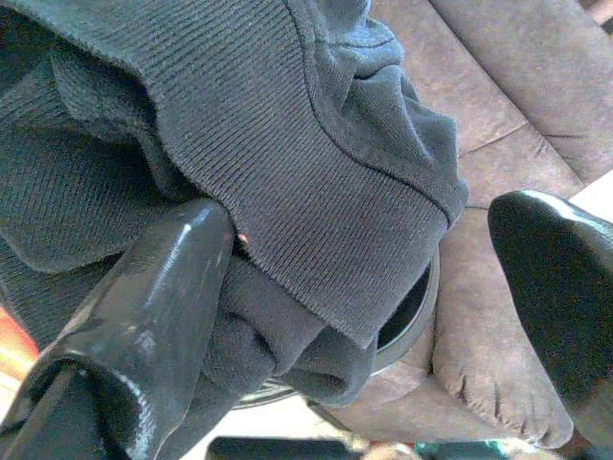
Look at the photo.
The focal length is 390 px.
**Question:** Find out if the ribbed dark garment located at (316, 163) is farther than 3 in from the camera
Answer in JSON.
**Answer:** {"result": true}

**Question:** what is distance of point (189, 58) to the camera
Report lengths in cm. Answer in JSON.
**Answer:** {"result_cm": 8.6}

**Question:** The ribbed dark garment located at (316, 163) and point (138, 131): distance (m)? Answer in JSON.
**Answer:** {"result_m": 0.049}

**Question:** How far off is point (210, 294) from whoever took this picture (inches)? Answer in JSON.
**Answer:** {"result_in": 3.1}

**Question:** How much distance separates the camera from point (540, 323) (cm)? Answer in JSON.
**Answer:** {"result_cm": 8.1}

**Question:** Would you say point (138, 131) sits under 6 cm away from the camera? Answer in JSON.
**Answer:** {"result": false}

